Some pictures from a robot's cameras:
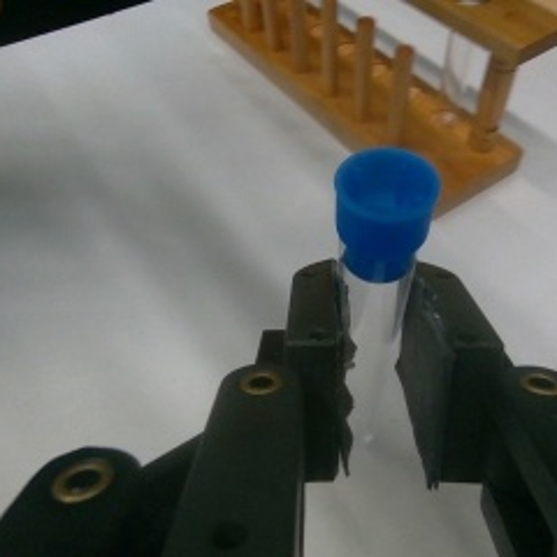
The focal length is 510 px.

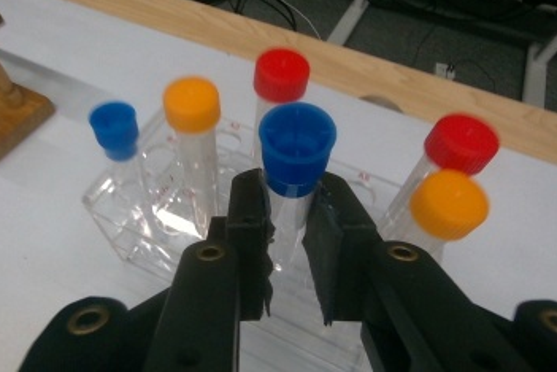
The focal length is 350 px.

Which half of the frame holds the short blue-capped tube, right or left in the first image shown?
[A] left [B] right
B

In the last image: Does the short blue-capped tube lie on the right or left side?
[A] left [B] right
A

